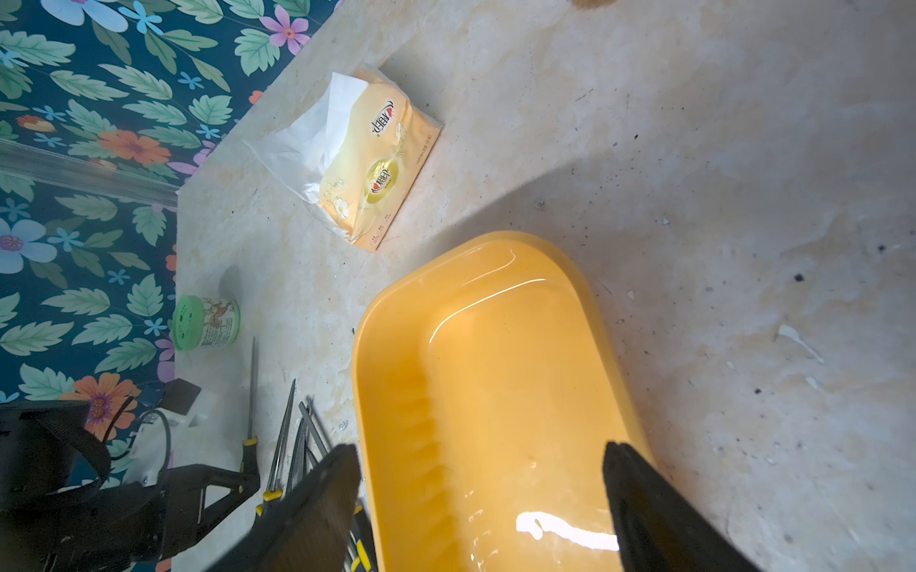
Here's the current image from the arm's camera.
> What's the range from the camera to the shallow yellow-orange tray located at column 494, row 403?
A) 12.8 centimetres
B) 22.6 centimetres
B) 22.6 centimetres
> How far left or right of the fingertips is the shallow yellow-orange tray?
Right: 1.6 centimetres
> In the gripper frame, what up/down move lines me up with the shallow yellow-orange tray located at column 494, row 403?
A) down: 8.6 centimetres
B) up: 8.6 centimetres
A) down: 8.6 centimetres
